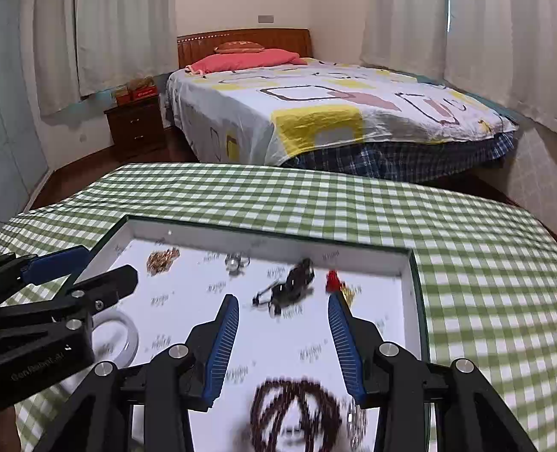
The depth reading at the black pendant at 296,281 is 0.232 m.
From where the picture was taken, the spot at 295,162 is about 0.501 m away.
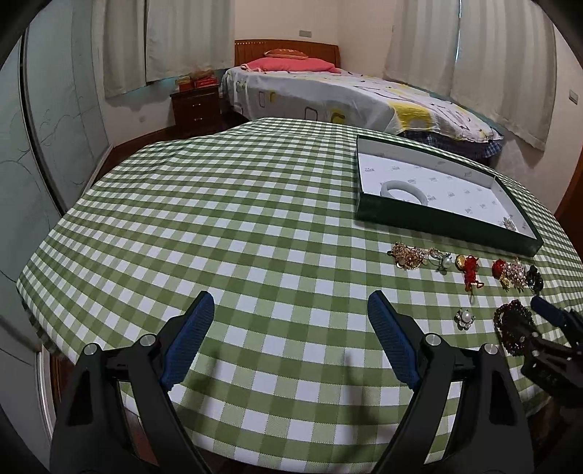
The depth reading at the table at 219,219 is 0.244 m.
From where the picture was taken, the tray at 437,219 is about 0.220 m away.
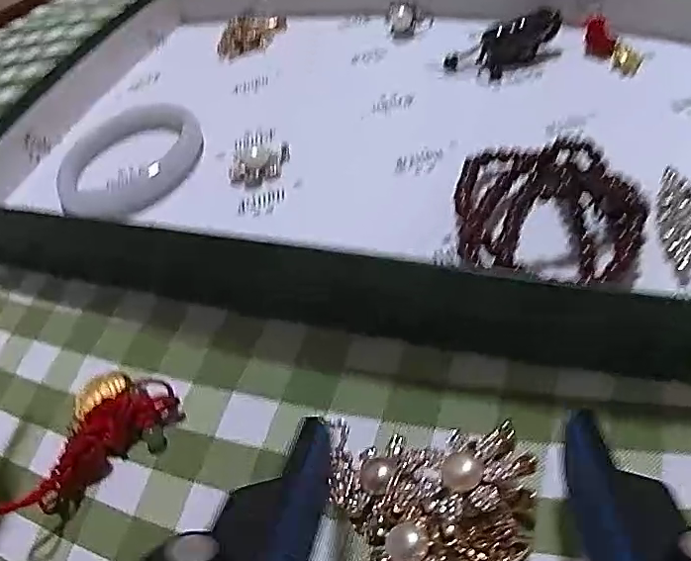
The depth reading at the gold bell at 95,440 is 0.158 m.
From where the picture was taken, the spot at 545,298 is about 0.133 m away.
